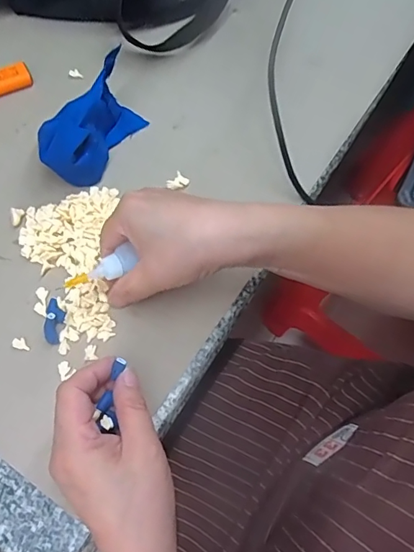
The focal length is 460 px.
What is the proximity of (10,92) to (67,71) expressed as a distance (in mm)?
59

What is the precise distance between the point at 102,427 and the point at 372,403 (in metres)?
0.28

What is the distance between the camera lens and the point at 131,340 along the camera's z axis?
345mm

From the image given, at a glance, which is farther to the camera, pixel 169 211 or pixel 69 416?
pixel 169 211

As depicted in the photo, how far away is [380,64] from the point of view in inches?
26.90

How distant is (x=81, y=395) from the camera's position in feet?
0.86

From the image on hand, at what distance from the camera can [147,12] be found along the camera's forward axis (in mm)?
485

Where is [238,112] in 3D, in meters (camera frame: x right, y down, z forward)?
(0.025, -0.153, 0.465)

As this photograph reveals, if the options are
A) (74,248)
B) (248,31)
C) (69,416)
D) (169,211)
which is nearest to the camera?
(69,416)

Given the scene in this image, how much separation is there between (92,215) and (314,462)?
0.27 meters

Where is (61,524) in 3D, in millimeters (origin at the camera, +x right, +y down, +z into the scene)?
(-96, 162, 279)

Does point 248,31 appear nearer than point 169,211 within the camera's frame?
No

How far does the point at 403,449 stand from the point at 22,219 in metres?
0.32

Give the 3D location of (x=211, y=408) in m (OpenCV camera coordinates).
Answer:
(0.002, 0.124, 0.425)

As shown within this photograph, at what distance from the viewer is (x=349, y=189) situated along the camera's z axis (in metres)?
1.36

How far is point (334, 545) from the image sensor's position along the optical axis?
0.777ft

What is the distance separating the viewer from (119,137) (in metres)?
0.43

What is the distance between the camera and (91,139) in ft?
1.24

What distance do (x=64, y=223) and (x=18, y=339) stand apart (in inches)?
4.10

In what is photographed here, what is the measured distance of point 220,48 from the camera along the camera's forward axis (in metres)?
0.49

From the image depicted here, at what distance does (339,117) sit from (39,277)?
55.4cm

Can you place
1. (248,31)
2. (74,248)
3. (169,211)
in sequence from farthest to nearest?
(248,31) → (74,248) → (169,211)
